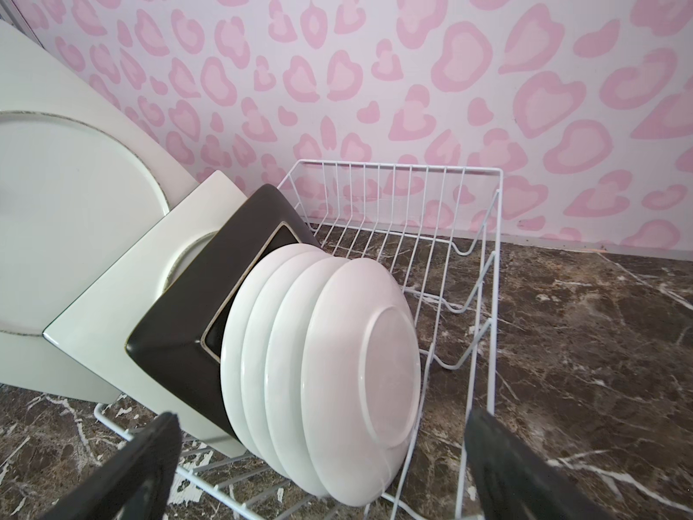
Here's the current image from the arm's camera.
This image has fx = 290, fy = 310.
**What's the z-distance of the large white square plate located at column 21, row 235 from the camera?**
0.192 metres

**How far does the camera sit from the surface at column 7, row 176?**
0.185 metres

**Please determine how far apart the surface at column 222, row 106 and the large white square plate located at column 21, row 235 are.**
0.412 metres

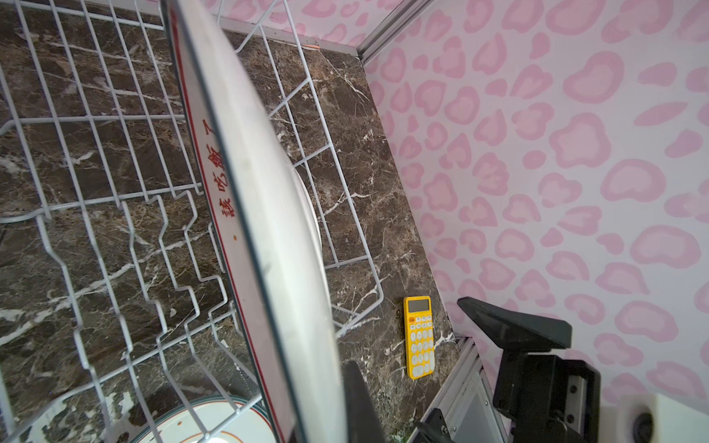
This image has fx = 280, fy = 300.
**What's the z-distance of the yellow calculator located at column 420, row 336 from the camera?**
0.558 metres

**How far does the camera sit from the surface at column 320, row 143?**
0.504 metres

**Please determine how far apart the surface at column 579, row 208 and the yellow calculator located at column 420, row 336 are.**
0.369 metres

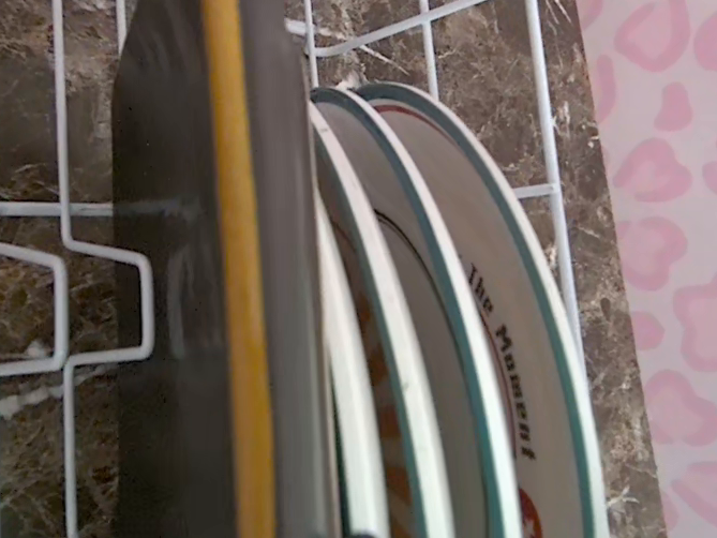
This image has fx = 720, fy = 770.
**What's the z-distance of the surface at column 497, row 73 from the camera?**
0.495 metres

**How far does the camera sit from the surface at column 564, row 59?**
0.569 metres

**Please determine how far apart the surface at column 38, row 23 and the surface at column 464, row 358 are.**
0.215 metres

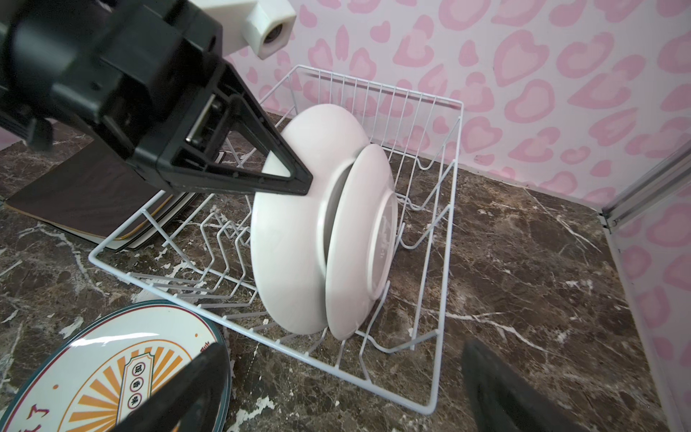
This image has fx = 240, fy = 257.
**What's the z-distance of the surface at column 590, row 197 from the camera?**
0.491 metres

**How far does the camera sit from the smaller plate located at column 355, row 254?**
0.183 metres

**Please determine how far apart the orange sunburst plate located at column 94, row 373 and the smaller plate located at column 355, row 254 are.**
0.318 metres

